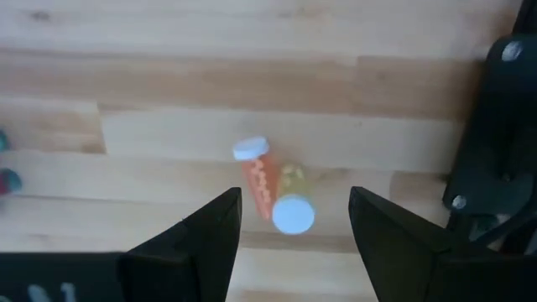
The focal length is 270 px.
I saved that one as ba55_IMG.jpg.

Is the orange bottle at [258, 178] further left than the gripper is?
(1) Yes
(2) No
(1) Yes
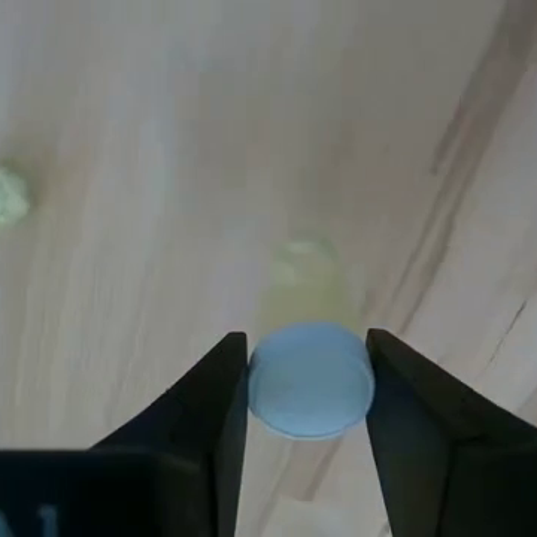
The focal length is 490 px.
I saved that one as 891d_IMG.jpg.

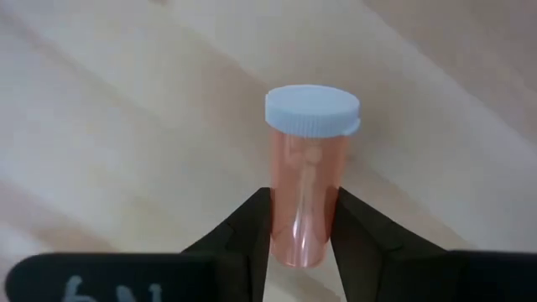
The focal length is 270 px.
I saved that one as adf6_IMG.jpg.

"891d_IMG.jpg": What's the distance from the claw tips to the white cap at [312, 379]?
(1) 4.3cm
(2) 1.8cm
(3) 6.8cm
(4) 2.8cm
(2) 1.8cm
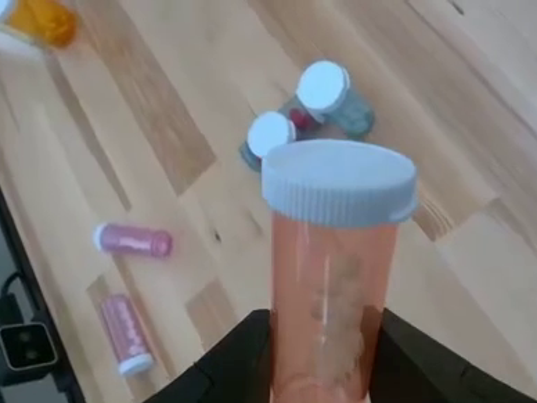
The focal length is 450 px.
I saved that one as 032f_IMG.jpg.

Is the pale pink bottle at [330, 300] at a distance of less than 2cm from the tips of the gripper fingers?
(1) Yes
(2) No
(2) No
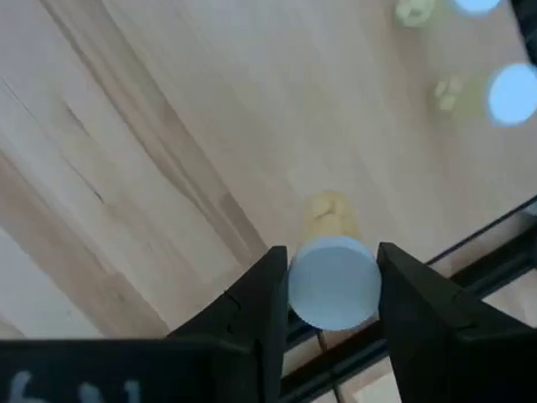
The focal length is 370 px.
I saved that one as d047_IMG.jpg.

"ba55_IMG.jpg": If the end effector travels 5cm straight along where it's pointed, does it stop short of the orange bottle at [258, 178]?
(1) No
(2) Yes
(2) Yes
